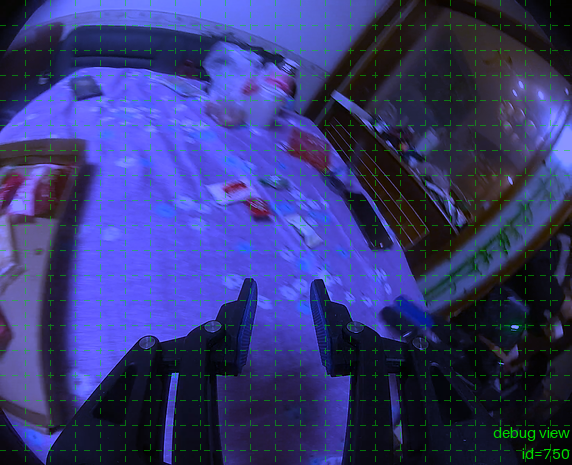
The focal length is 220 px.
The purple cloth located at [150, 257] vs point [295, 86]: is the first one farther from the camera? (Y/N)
N.
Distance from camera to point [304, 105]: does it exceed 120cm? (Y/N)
Y.
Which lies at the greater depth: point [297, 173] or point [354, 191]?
point [354, 191]
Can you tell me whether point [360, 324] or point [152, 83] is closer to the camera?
point [360, 324]
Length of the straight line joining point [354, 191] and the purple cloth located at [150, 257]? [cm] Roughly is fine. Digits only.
48
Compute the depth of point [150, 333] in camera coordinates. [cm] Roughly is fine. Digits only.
15
